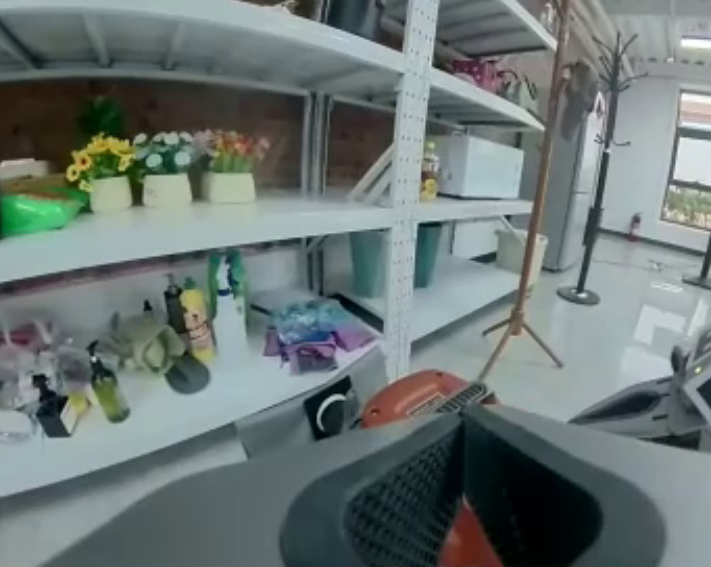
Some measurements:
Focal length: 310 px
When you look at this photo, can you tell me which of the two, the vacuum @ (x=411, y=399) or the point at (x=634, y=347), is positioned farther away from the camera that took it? point at (x=634, y=347)
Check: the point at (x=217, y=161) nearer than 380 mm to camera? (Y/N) N.
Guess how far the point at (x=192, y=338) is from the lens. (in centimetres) 89.4
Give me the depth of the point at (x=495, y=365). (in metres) 1.135
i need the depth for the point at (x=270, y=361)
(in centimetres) 93.6
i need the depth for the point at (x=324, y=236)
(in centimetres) 133.5
